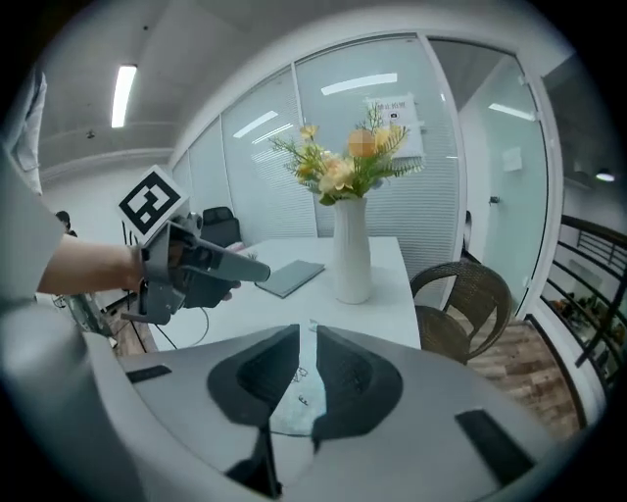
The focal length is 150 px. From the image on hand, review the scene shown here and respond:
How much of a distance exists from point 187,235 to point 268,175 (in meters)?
1.33

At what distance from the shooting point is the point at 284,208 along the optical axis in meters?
1.27

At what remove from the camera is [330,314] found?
1.013 feet

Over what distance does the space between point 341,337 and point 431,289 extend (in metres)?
1.19

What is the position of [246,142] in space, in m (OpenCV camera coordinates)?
(-0.638, -1.080, 1.206)

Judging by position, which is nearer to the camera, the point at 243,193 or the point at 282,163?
the point at 282,163

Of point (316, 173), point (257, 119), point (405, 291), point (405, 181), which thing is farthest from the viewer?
point (257, 119)

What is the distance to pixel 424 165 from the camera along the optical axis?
732mm

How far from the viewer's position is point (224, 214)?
1.40 m

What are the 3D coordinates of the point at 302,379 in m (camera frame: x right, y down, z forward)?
(-0.011, 0.162, 0.152)

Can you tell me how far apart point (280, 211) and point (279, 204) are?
0.205ft

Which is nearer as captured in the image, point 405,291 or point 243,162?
point 405,291

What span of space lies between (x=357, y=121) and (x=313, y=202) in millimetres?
685

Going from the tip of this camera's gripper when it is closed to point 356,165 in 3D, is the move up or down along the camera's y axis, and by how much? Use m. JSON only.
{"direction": "up", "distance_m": 0.189}

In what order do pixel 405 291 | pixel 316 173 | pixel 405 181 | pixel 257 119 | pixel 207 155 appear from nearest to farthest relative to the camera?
pixel 316 173
pixel 405 291
pixel 405 181
pixel 257 119
pixel 207 155

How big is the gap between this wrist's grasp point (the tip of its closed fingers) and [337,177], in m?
0.21

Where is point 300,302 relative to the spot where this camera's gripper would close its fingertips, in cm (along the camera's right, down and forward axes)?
(-2.0, 7.7, 25.9)

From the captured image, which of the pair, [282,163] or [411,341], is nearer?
[411,341]

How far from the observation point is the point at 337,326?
0.888ft

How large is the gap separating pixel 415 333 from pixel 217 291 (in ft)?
1.05

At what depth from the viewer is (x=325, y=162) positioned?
0.23 m

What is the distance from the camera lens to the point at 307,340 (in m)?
0.25

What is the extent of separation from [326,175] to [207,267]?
220 mm

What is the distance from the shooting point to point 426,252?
894 mm

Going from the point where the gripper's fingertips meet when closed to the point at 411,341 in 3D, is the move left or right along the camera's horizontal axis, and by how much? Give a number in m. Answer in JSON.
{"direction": "right", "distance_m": 0.179}

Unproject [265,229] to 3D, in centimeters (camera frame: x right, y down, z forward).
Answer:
(-44.9, -21.7, 143.9)

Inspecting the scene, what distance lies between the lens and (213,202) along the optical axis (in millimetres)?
1690
